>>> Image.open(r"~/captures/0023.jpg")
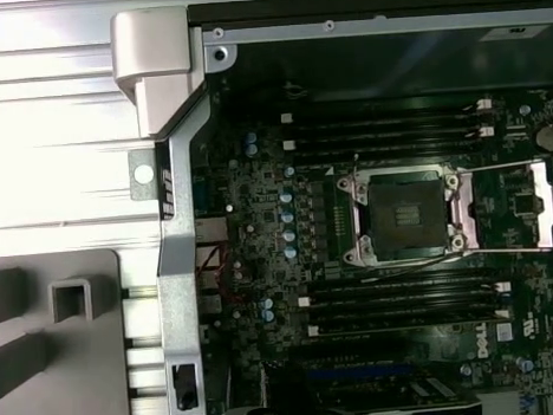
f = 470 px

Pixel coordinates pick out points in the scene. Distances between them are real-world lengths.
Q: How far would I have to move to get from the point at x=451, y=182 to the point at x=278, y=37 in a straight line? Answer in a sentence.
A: They're about 20.7 centimeters apart.
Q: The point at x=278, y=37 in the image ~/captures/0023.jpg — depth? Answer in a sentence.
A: The point at x=278, y=37 in the image ~/captures/0023.jpg sits about 21.1 centimeters away.
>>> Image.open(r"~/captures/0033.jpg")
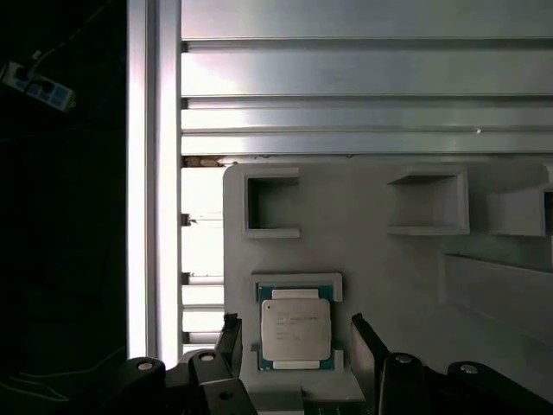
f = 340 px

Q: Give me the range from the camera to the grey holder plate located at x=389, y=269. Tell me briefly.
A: About 22.4 centimeters.
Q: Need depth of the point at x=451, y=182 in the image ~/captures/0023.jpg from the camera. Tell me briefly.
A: 36.1 centimeters.
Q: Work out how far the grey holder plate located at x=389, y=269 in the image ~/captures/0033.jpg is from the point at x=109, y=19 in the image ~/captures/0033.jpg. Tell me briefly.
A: Just about 118.7 centimeters.
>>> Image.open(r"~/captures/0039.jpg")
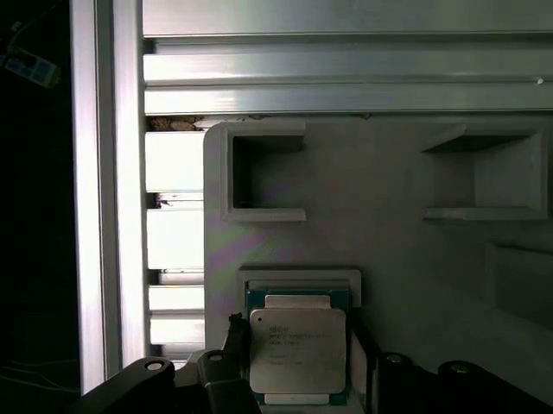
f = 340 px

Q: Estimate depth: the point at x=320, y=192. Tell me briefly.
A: Somewhere near 16.9 centimeters.
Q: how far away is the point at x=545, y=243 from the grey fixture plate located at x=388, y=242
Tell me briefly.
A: 8.0 centimeters
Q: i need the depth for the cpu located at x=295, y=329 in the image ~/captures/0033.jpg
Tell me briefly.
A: Around 20.9 centimeters.
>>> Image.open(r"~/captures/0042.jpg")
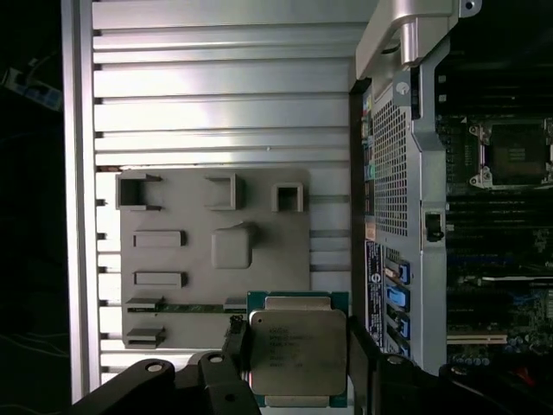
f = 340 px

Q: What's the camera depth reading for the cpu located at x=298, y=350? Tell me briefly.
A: 15.0 centimeters.
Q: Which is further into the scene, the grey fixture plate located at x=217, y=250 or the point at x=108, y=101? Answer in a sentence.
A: The point at x=108, y=101 is further away.
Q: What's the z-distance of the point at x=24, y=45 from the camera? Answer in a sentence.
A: The camera is 119.7 centimeters from the point at x=24, y=45.
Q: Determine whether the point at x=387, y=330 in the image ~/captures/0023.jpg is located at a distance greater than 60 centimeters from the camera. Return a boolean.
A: False
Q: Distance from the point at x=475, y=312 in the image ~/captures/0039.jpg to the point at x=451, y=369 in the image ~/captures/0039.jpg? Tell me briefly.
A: approx 9.0 centimeters
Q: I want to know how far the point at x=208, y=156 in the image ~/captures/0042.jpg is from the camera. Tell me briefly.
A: 39.7 centimeters from the camera.
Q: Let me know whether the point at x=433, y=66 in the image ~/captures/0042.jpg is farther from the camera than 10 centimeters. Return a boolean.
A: True
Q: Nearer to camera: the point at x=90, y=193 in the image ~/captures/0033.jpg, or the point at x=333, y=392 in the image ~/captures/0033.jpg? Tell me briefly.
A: Closer: the point at x=333, y=392 in the image ~/captures/0033.jpg
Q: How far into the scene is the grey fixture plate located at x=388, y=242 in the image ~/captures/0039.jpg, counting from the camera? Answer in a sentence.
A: I'd estimate 16.9 centimeters.
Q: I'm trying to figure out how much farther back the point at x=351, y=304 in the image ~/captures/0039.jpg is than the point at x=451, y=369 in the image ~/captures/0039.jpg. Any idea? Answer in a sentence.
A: The point at x=351, y=304 in the image ~/captures/0039.jpg is 6.5 centimeters farther back.
